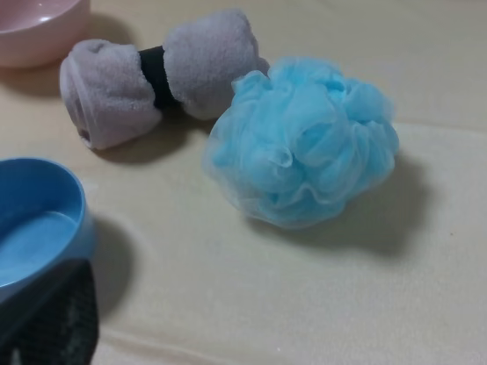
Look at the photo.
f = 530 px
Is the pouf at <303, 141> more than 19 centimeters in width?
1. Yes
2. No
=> 2
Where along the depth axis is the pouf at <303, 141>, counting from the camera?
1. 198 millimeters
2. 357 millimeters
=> 2
